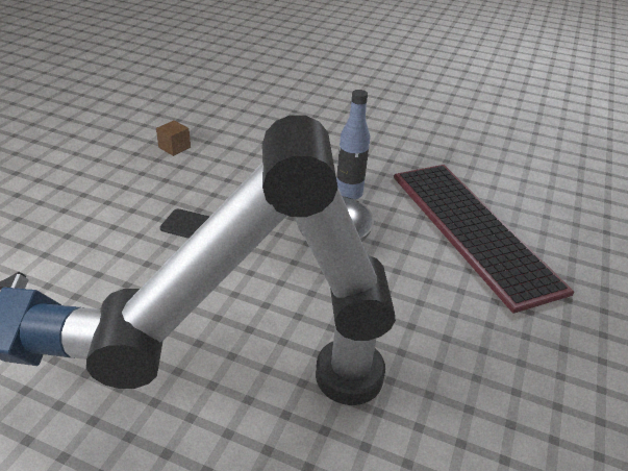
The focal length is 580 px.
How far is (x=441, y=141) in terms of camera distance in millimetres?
1446

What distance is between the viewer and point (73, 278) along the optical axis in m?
1.015

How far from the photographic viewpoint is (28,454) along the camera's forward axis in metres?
0.762

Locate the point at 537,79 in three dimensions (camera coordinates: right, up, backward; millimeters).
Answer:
(675, 469, -1758)

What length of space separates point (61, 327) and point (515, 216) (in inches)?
35.91

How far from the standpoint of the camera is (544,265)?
1080 millimetres

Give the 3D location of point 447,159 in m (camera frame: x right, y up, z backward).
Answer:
(0.316, 0.179, -1.380)

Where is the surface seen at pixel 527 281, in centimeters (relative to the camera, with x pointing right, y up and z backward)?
(38.3, -8.3, -104.7)

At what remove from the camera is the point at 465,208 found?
120.3cm

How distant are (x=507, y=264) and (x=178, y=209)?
64.4 cm

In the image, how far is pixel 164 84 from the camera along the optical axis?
1611 mm

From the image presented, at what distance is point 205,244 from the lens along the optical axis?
623 millimetres

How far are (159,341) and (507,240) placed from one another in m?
0.734

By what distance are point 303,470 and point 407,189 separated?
0.674 m

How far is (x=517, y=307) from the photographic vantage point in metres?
0.997

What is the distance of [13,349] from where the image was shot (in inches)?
26.81

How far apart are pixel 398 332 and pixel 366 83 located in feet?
3.069
